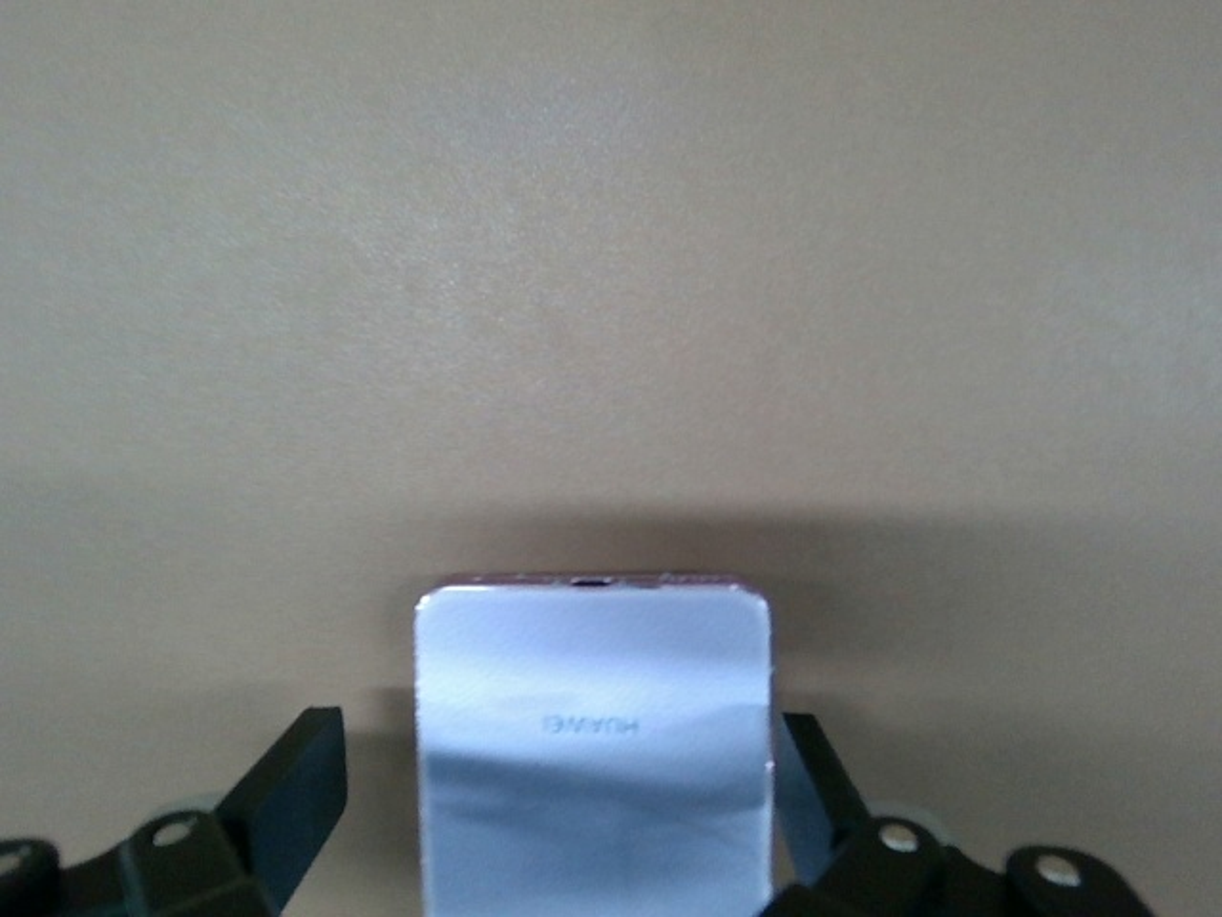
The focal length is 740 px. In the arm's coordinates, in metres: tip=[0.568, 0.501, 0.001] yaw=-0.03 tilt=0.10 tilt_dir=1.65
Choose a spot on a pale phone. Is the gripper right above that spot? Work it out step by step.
Pale phone: pixel (594, 755)
Where the gripper would land: (567, 730)
Offset right in the picture ≈ 0.007 m
Offset up in the picture ≈ 0.001 m
Picture right, in the arm's axes = (cos(yaw), sin(yaw)) = (cos(-0.03), sin(-0.03)) = (1.000, -0.030)
Picture up, in the arm's axes = (-sin(yaw), cos(yaw)) = (0.030, 1.000)
Move = offset right × picture right + offset up × picture up = 0.007 × (1.000, -0.030) + 0.001 × (0.030, 1.000) = (0.007, 0.001) m
New position = tip + move = (0.568, 0.501) + (0.007, 0.001) = (0.575, 0.502) m
Distance to move = √(0.007² + 0.001²) = 0.007 m
Lined up (within 0.02 m)? 0.007 < 0.02, so yes
